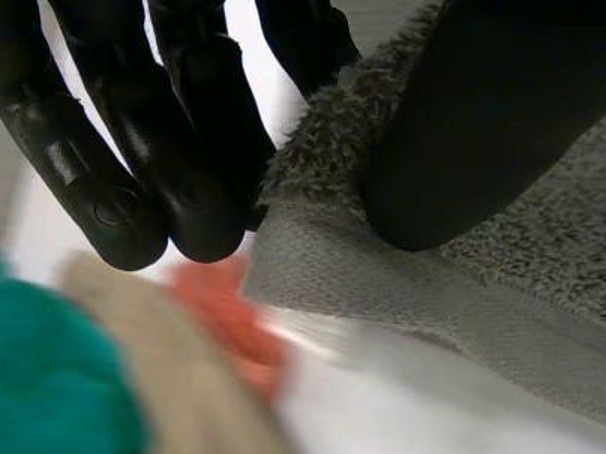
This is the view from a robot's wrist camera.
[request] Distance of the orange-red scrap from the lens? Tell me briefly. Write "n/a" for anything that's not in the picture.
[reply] Roughly 313mm.
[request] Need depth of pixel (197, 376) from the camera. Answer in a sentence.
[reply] The camera is 298mm from pixel (197, 376).
